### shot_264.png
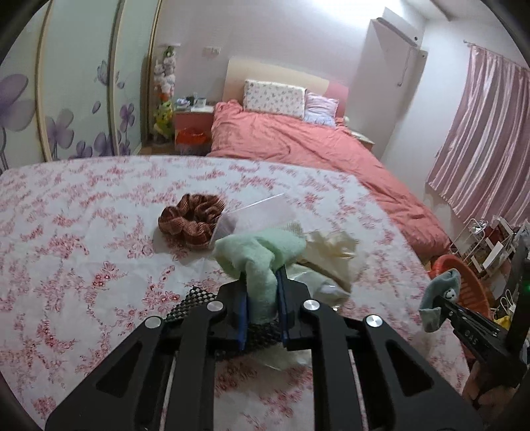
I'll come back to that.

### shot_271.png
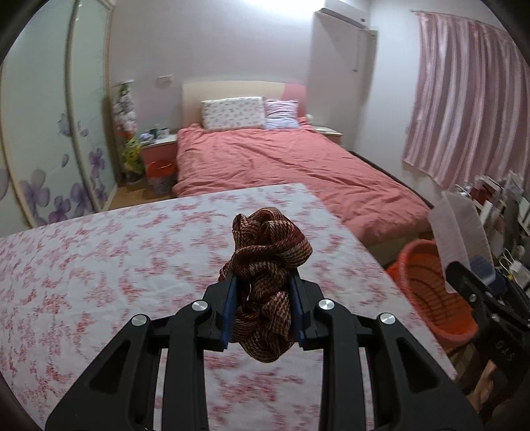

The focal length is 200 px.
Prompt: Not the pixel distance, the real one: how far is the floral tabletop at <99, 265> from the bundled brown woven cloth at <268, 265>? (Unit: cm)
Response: Measured point to point, the floral tabletop at <99, 265> and the bundled brown woven cloth at <268, 265> are 34.8 centimeters apart.

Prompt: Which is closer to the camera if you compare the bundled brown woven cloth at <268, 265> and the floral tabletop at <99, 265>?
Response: From the camera's viewpoint, the closer of the bundled brown woven cloth at <268, 265> and the floral tabletop at <99, 265> is the bundled brown woven cloth.

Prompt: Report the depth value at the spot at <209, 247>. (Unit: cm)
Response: The distance between the camera and the spot at <209, 247> comes out to 33.8 centimeters.

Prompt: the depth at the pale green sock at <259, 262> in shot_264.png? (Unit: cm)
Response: Relative to the camera, the pale green sock at <259, 262> in shot_264.png sits at a depth of 9.5 centimeters.

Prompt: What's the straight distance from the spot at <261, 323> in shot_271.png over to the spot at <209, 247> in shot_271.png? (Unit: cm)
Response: The straight-line distance between the spot at <261, 323> in shot_271.png and the spot at <209, 247> in shot_271.png is 26.4 centimeters.

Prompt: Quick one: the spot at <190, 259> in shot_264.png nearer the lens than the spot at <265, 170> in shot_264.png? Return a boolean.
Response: True

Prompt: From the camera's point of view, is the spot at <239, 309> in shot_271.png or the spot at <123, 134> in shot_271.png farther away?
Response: Comparing the spot at <239, 309> in shot_271.png and the spot at <123, 134> in shot_271.png, the more distant object is the spot at <123, 134> in shot_271.png.

